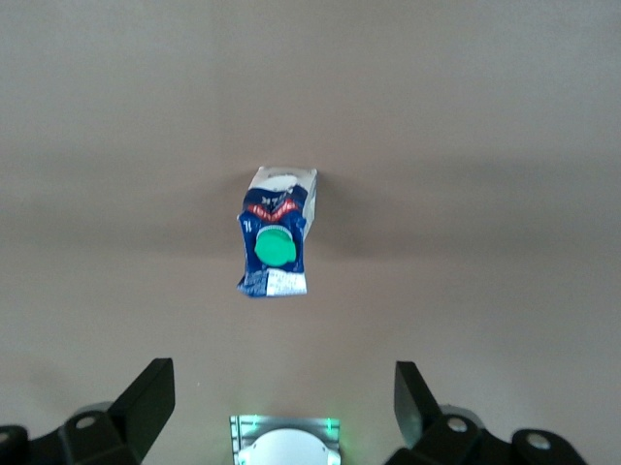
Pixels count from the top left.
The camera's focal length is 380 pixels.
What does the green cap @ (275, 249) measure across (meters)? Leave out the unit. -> 0.033
